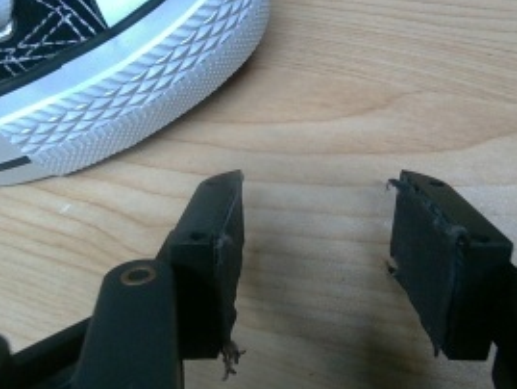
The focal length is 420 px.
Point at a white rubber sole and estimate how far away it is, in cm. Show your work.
Location: (85, 112)
Endpoints: (60, 68), (109, 155)
Size in pixels = √((109 − 60)² + (155 − 68)²) = 100 px
Physical size ≈ 2.9 cm
Distance from the camera = focal length × physical size ÷ size in pixels = 420 × 2.9 ÷ 100 = 12.2 cm
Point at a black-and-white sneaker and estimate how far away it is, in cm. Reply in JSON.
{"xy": [45, 56], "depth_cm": 10.5}
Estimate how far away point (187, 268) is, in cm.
7.0
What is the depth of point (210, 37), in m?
0.115
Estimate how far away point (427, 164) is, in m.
0.124
